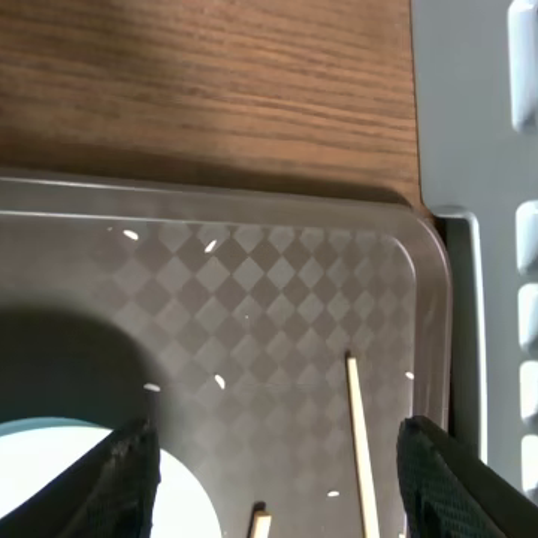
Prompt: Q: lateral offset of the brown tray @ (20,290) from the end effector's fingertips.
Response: 9 cm to the left

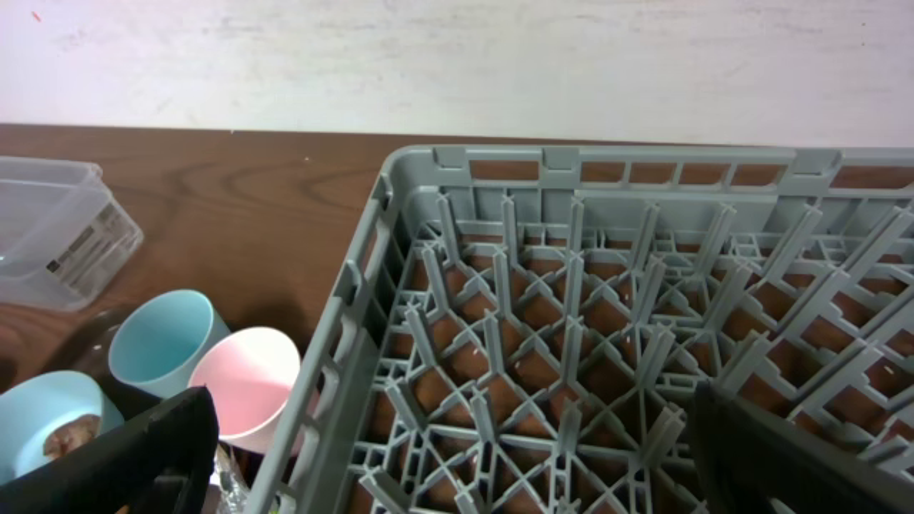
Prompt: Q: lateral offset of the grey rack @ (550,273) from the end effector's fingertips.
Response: 8 cm to the right

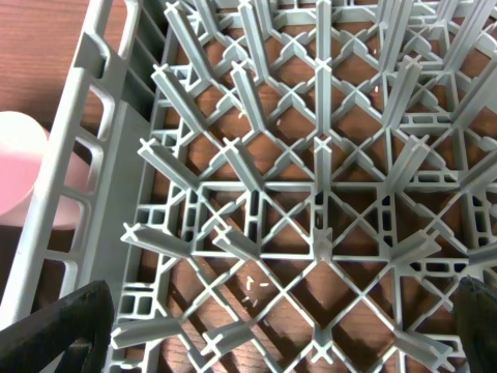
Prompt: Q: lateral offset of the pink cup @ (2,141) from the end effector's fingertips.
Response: 19 cm to the left

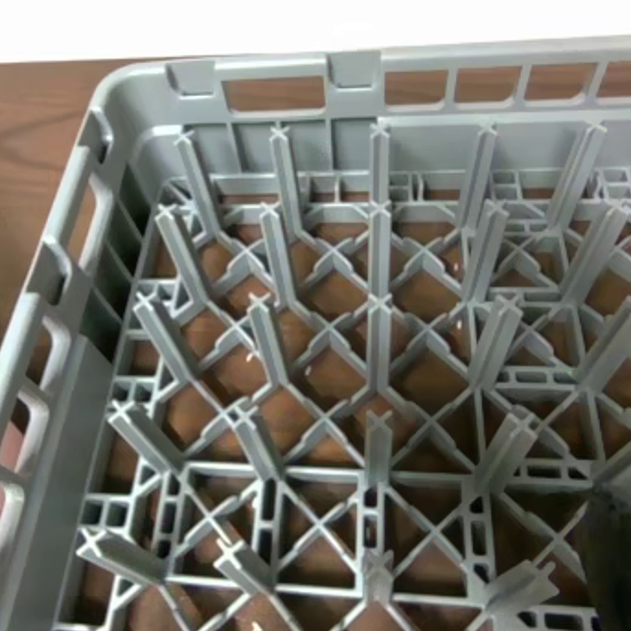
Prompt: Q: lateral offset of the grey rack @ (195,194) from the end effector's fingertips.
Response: 5 cm to the left

